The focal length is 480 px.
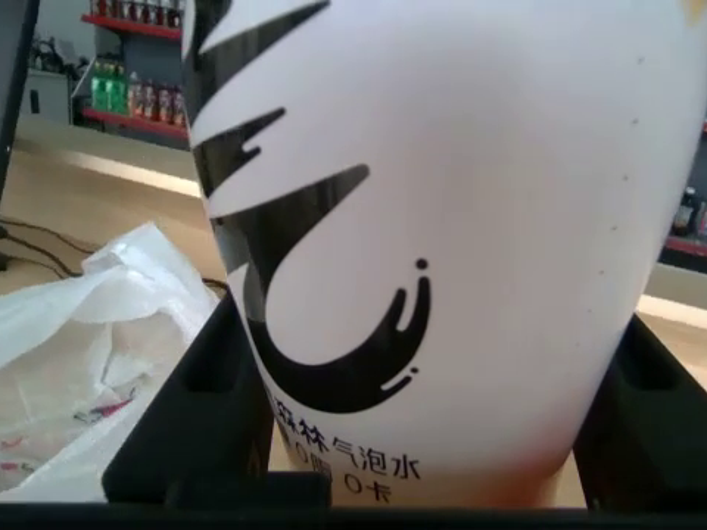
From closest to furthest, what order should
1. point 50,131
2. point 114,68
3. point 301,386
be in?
point 301,386, point 50,131, point 114,68

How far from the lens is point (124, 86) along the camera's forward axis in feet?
7.18

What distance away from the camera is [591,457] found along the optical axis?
8.1cm

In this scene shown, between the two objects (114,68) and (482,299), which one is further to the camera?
(114,68)

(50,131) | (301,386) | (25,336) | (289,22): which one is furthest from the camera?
(50,131)

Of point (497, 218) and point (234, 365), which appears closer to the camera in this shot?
point (497, 218)

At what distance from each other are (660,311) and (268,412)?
0.45m

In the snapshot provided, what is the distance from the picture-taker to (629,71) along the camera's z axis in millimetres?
50

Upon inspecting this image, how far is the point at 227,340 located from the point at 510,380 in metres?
0.05

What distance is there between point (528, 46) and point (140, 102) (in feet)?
8.01

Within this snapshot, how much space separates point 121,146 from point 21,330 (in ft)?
1.09

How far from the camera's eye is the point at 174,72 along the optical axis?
2177mm

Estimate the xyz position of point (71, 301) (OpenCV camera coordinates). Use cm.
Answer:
(-27.4, 3.5, 47.9)

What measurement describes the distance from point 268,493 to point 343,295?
0.03m

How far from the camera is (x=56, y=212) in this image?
31.35 inches

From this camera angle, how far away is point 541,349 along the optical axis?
2.51 inches

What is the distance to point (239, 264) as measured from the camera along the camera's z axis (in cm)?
7.0

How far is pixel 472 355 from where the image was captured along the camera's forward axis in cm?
6.3

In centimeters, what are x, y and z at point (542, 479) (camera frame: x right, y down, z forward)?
(3.3, 3.7, 8.1)

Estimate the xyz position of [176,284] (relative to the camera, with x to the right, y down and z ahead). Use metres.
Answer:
(-0.168, 0.019, 0.464)

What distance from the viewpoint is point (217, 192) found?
0.07 metres

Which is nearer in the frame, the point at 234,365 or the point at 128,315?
the point at 234,365

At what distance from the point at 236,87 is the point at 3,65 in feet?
1.79
